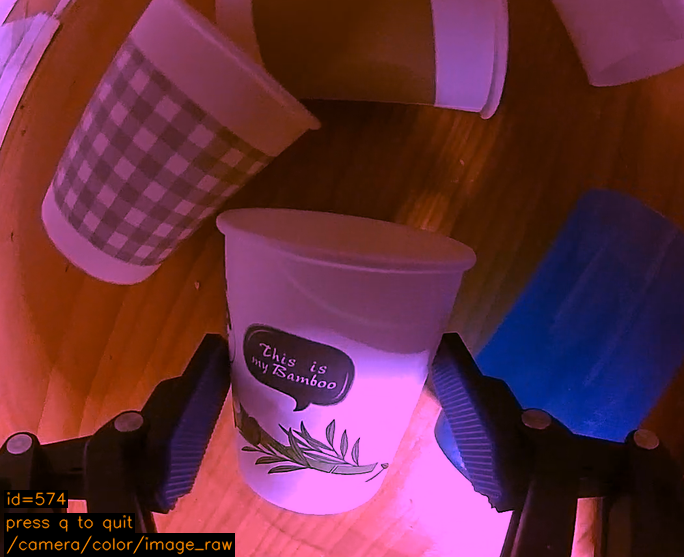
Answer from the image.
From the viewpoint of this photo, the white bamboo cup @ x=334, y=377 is 9.1 centimeters away.
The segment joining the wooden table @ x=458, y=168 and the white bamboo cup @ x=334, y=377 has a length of 9.5 centimeters.
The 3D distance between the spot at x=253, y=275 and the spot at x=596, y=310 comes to 9.3 centimeters.
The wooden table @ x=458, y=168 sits 14.4 centimeters from the camera.
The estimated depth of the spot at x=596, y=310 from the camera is 9.7 centimeters.
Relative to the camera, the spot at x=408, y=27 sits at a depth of 8.7 centimeters.
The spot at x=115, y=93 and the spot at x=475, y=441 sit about 12.5 centimeters from each other.
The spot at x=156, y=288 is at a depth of 15.5 centimeters.
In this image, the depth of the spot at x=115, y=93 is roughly 8.6 centimeters.
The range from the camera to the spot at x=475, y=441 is 8.2 centimeters.
